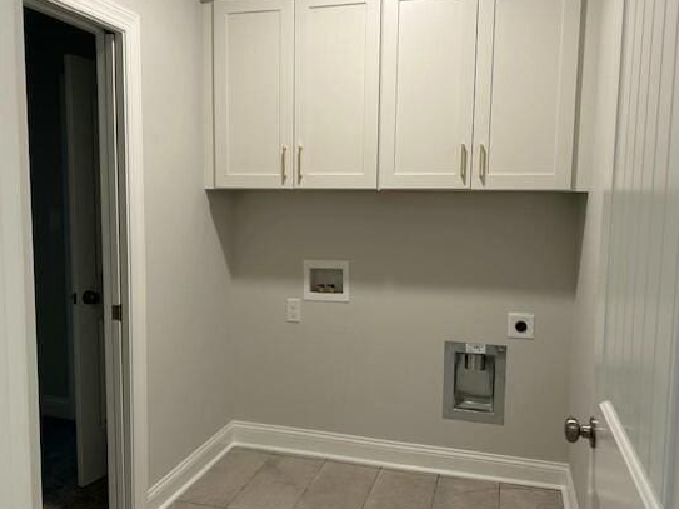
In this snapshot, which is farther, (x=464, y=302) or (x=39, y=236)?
(x=39, y=236)

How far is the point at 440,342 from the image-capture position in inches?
118

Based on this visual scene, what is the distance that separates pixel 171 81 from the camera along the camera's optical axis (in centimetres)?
258

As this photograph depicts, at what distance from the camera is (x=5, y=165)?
65 centimetres

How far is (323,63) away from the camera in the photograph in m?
2.70

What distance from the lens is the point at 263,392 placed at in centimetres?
327

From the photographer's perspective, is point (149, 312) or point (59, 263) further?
point (59, 263)

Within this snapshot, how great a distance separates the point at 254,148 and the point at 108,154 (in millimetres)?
765

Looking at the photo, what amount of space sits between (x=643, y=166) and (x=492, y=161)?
5.57ft

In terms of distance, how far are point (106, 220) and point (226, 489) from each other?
1.47m

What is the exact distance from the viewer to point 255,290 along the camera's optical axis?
10.6 feet

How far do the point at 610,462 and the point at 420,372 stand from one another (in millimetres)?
2027

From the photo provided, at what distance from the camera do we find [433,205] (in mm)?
2951

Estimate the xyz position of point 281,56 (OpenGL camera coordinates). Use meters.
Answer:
(-0.28, 0.97, -2.75)

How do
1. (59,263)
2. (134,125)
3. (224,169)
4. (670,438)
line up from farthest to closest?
(59,263) → (224,169) → (134,125) → (670,438)

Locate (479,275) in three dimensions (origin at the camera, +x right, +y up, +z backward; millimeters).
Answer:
(731, -112, -2909)

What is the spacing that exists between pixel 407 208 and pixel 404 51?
79 centimetres

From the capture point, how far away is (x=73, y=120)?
265 cm

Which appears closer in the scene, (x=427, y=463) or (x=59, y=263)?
(x=427, y=463)

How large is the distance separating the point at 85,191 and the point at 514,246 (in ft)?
7.15

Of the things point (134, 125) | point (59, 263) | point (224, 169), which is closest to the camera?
point (134, 125)

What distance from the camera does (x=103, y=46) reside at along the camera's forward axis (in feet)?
7.33

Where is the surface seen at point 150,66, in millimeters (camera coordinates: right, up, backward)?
(-816, 810, -2408)
